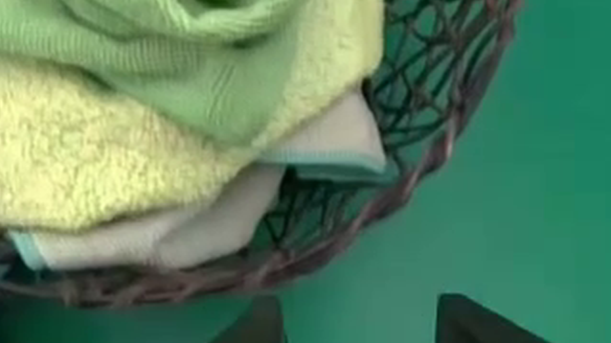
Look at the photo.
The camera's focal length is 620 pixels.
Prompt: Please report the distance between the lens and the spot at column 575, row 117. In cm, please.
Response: 34.3

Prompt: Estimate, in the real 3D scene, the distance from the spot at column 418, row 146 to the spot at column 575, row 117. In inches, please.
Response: 4.4

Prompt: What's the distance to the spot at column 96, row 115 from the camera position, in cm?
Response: 21.0

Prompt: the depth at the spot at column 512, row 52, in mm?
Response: 354

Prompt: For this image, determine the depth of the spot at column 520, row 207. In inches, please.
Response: 12.9

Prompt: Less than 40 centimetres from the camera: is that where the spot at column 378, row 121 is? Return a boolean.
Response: true

